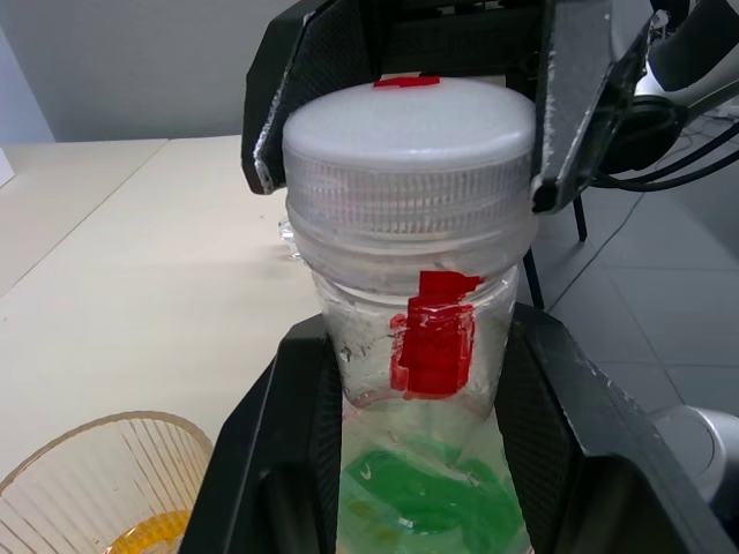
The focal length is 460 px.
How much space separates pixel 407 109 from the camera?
0.064 m

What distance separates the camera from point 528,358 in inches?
2.66

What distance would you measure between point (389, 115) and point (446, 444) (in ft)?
0.201

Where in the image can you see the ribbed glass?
(105,478)

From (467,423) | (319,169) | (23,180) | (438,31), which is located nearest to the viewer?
(319,169)

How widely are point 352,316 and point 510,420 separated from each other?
0.107 feet

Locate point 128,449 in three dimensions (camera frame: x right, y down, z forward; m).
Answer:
(-0.084, 0.063, 0.162)

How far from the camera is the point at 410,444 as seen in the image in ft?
0.285

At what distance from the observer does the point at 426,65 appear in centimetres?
11.1

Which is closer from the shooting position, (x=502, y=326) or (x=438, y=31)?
(x=502, y=326)

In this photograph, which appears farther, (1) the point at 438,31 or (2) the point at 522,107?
(1) the point at 438,31

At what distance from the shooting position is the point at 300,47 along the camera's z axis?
7.2 centimetres

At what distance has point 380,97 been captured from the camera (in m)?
0.068

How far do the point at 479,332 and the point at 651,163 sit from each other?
29.4cm

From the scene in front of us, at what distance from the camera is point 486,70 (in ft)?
0.355

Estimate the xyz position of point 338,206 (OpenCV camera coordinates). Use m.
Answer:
(-0.003, -0.009, 0.057)

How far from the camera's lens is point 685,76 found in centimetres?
25.0

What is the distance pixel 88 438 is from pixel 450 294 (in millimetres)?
151
